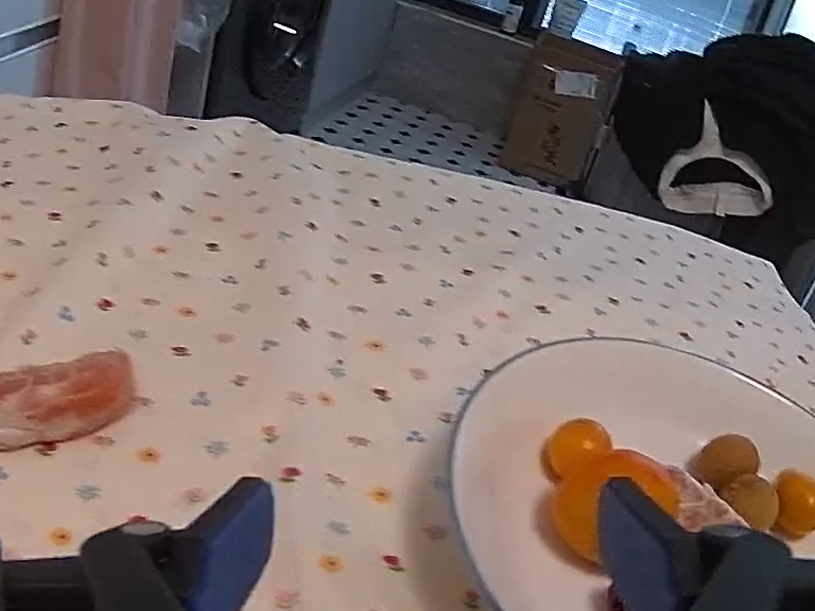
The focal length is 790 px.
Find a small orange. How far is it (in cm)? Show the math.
Pixel: (579, 441)
Edge pixels: (544, 462), (603, 427)
Apparent size = √((603 - 544)² + (462 - 427)²) = 69 px
True size ≈ 2.6 cm
Depth = focal length · true size / apparent size = 790 · 2.6 / 69 = 29.8 cm
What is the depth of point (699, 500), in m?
0.282
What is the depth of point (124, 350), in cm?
29.8
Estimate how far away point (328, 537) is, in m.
0.246
